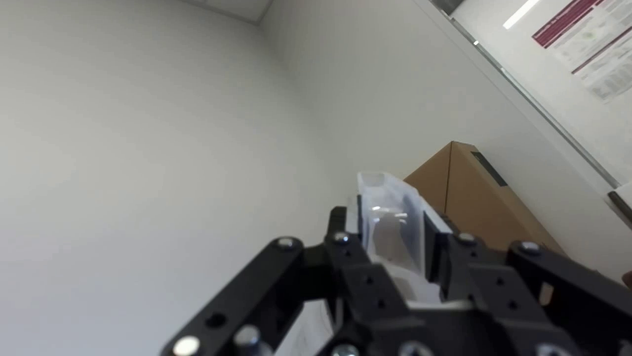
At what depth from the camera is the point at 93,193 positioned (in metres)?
0.63

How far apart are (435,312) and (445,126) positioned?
1.05 meters

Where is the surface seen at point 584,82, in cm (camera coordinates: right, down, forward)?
(120.9, -42.8, 162.9)

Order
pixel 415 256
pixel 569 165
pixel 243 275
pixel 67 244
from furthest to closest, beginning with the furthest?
pixel 569 165
pixel 67 244
pixel 415 256
pixel 243 275

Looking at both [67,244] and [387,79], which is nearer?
[67,244]

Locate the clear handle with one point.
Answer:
(392, 237)

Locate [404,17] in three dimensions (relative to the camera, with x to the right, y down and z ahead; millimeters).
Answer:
(278, -505, 1136)

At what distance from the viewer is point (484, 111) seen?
3.292 ft

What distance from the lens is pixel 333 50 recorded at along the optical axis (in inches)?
52.33

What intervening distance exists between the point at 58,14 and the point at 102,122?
36.0 cm

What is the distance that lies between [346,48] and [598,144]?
1206mm

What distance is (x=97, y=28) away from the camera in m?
0.93

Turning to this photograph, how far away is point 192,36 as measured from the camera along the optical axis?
3.957 feet

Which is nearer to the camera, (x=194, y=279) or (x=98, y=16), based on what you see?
(x=194, y=279)

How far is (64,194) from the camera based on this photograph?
59.8 cm

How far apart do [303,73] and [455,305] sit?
1.40m

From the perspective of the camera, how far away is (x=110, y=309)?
52.7cm

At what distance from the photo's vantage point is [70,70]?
30.62 inches
